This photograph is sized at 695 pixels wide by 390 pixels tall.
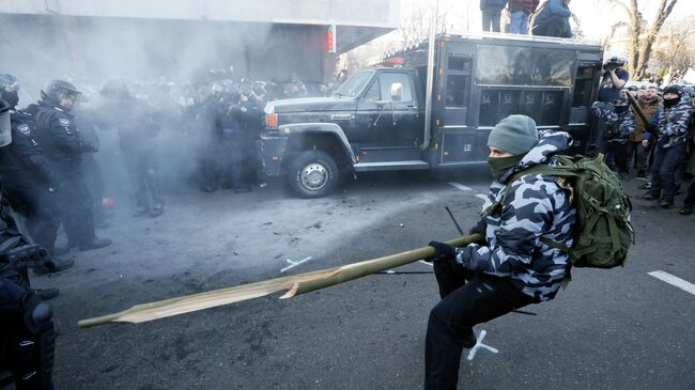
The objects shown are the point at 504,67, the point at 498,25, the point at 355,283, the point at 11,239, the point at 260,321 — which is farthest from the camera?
the point at 498,25

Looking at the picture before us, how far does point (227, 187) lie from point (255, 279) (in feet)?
12.6

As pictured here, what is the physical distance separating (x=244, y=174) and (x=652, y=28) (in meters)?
19.3

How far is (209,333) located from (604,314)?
10.7 feet

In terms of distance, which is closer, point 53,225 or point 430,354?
point 430,354

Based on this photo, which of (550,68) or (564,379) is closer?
(564,379)

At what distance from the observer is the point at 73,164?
4.34 meters

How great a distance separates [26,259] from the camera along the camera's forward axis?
1.96 metres

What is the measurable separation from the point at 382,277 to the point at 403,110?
3.84 meters

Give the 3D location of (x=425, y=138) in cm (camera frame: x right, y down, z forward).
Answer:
(143, -104, 676)

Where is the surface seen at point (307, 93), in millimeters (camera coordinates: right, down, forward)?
(-1109, -2811, 10156)

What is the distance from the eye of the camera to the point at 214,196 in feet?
22.0

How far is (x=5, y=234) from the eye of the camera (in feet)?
6.69

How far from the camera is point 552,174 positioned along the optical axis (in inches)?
70.0

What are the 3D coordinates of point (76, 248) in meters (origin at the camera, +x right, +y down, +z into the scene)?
(-3.35, 0.66, 4.54)

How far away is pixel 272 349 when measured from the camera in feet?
8.84

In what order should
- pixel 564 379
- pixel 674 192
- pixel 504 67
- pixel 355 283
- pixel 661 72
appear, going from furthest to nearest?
pixel 661 72 → pixel 504 67 → pixel 674 192 → pixel 355 283 → pixel 564 379

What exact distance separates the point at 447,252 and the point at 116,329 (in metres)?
2.75

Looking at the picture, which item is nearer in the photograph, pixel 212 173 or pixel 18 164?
pixel 18 164

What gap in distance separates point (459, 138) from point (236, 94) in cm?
430

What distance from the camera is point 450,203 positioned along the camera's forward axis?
6.21 metres

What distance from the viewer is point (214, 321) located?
10.0 feet

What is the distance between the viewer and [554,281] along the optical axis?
1.90 m
